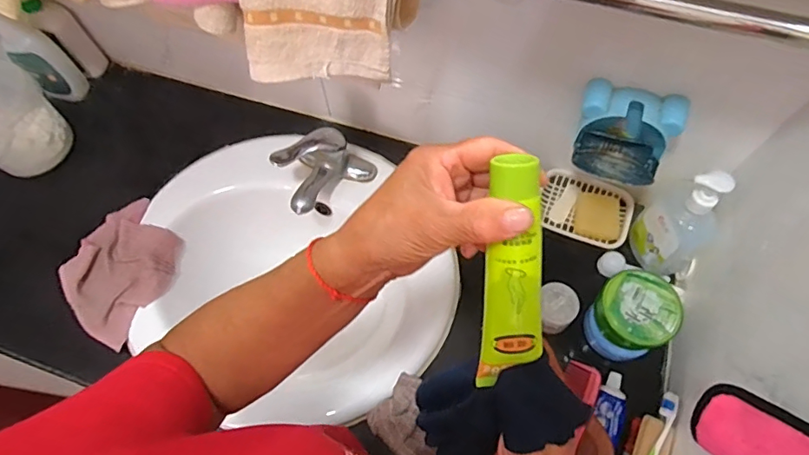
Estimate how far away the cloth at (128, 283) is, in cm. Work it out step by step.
Edges: (172, 231), (89, 335)
Actual size ≈ 19.8 cm
Size in pixels = √((172 − 89)² + (335 − 231)²) = 133 px
Focal length ≈ 500 px
Distance = focal length × actual size ÷ size in pixels = 500 × 19.8 ÷ 133 = 74.4 cm
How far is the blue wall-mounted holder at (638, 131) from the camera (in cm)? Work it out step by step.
Edges: (580, 105), (685, 128)
Actual size ≈ 13.0 cm
Size in pixels = √((685 − 580)² + (128 − 105)²) = 107 px
Distance = focal length × actual size ÷ size in pixels = 500 × 13.0 ÷ 107 = 60.7 cm
